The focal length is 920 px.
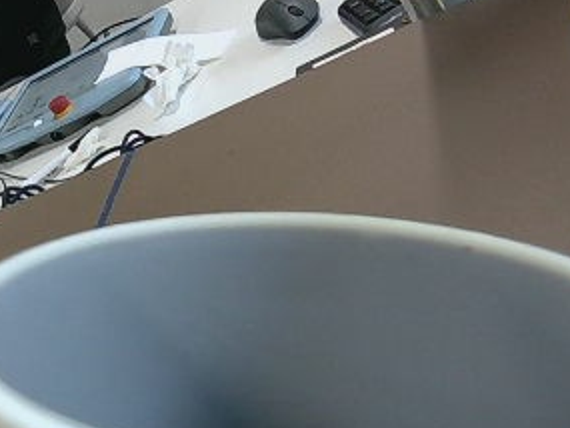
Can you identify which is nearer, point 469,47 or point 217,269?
point 217,269

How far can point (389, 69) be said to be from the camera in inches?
27.84

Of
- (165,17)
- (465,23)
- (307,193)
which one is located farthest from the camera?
(165,17)

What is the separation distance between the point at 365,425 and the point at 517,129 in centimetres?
44.3

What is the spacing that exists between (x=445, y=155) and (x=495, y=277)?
45.6 cm

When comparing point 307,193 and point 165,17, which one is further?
point 165,17

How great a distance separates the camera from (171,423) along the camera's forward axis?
0.146m

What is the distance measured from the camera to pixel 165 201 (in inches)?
28.98

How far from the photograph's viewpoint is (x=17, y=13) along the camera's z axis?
1866 mm

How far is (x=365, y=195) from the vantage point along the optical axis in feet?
1.952

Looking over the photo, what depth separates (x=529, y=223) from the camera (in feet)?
1.626

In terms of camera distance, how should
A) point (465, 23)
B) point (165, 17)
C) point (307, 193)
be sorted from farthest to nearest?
point (165, 17) > point (465, 23) > point (307, 193)

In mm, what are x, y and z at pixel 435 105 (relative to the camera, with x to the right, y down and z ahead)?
(100, -73, 635)

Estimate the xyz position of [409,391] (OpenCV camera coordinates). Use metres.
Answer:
(0.019, 0.027, 0.144)

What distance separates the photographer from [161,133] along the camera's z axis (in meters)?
1.119

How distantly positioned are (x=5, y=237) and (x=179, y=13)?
0.674 m

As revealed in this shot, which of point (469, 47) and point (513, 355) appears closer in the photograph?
point (513, 355)

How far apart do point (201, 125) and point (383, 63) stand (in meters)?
0.176

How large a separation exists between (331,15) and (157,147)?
0.382 meters

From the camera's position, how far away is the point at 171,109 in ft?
3.780

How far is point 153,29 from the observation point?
1334mm

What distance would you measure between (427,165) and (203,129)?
273 millimetres

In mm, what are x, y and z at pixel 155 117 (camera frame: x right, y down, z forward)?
(-165, -124, 1166)
